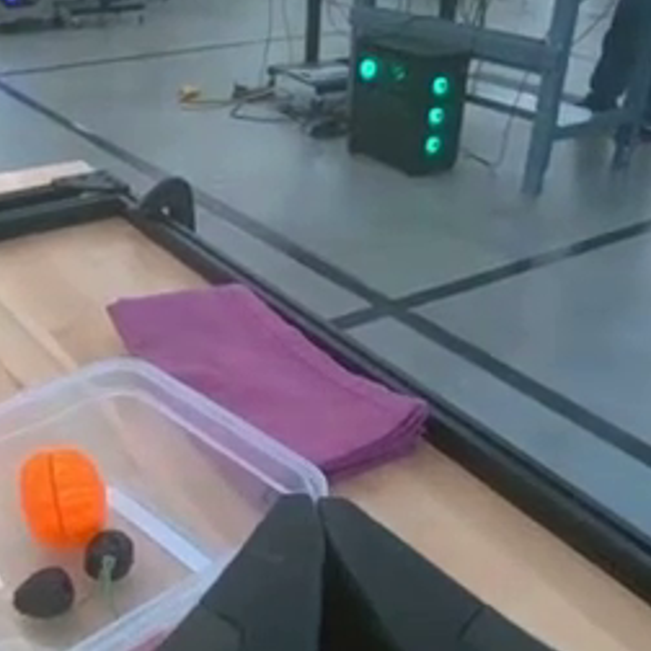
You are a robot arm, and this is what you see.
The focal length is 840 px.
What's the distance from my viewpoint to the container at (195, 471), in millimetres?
477 mm.

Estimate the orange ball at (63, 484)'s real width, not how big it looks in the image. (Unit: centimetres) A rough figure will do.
4 cm.

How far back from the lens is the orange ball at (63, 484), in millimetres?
415 mm.

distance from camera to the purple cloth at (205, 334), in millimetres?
600 mm.

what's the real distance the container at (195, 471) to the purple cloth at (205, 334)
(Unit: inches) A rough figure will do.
6 in.

